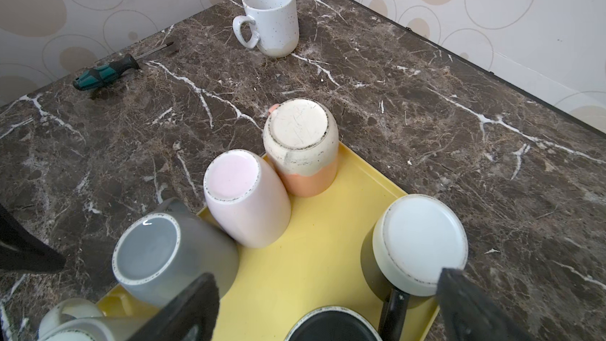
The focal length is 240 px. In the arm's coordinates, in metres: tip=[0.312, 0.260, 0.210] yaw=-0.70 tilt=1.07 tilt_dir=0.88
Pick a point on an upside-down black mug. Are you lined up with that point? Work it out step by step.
Upside-down black mug: pixel (331, 337)
Where the gripper would land if lowered straight down: (329, 302)
Offset right in the picture: about 0.003 m
Offset up in the picture: about -0.020 m
Picture right, in the arm's axes = (cos(yaw), sin(yaw)) = (cos(-0.70), sin(-0.70)) = (0.765, -0.644)
Picture up, in the arm's axes = (-sin(yaw), cos(yaw)) = (0.644, 0.765)
Move = offset right * picture right + offset up * picture up = 0.003 * (0.765, -0.644) + (-0.020) * (0.644, 0.765) = (-0.011, -0.017) m
Goal = tip + move = (0.312, 0.260) + (-0.011, -0.017) = (0.301, 0.243) m
Distance to move = sqrt((-0.011)^2 + (-0.017)^2) = 0.02025 m
Lined up (within 0.02 m)? 0.02025 >= 0.02, so no
